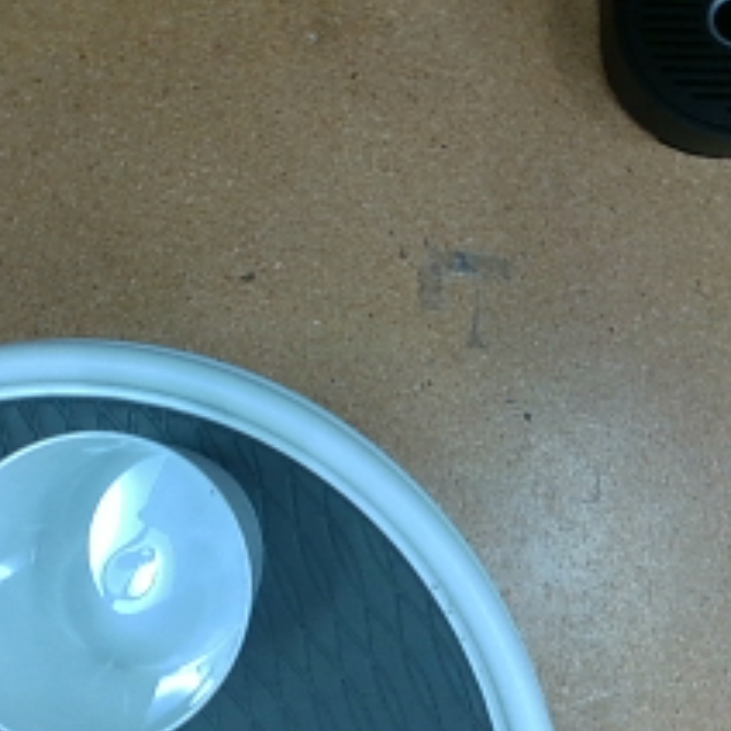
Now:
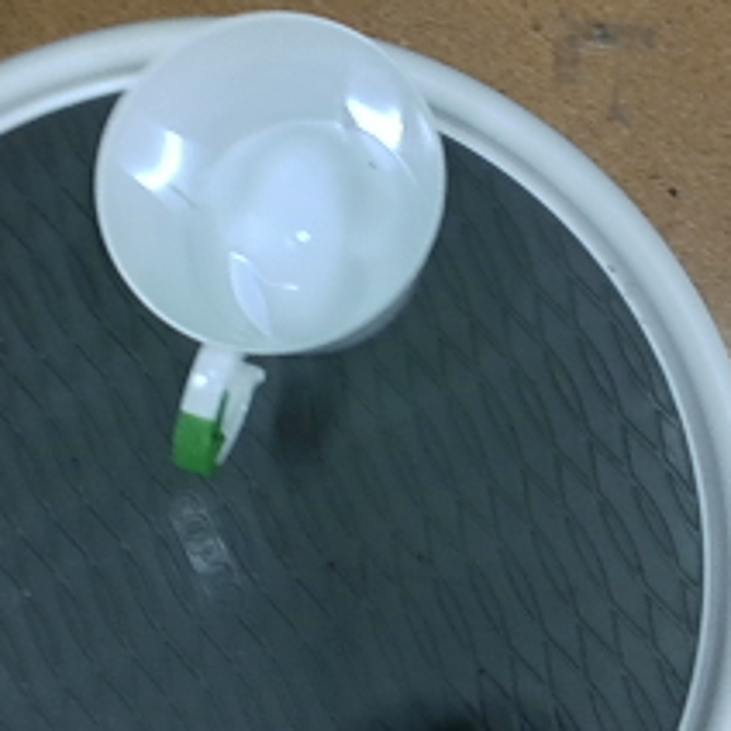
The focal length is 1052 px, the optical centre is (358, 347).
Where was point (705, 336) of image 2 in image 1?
[513, 659]
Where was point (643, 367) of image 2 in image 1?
[461, 679]
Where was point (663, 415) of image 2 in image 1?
[478, 728]
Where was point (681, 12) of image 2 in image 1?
[535, 246]
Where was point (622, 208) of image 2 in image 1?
[441, 537]
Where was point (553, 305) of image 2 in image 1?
[381, 617]
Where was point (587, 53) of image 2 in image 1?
[449, 281]
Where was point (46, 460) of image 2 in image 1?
out of view
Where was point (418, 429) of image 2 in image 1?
out of view
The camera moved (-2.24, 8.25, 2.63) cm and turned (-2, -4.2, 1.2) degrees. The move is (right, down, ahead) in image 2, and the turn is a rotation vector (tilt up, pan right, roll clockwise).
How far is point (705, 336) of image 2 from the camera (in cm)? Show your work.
In image 1: (513, 659)
Lens distortion: small
Without the rotation = (513, 659) rotated by (2, 4.2, -1.2) degrees = (597, 619)
Shift in y = 619 − 336 = 283 px
Pixels from centre = 619 − 347 = 272 px
Depth = (focal length × move down − pixels from centre × move ahead) ÷ shift = (1052 × 8.25 − 272 × 2.63) ÷ 283 = (8679 − 715.36) ÷ 283 = 7963.64 ÷ 283 = 28.1 cm
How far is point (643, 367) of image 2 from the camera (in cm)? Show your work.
In image 1: (461, 679)
Lens distortion: small
Without the rotation = (461, 679) rotated by (2, 4.2, -1.2) degrees = (545, 639)
Shift in y = 639 − 367 = 272 px
Pixels from centre = 639 − 347 = 292 px
Depth = (focal length × move down − pixels from centre × move ahead) ÷ shift = (1052 × 8.25 − 292 × 2.63) ÷ 272 = (8679 − 767.96) ÷ 272 = 7911.04 ÷ 272 = 29.1 cm
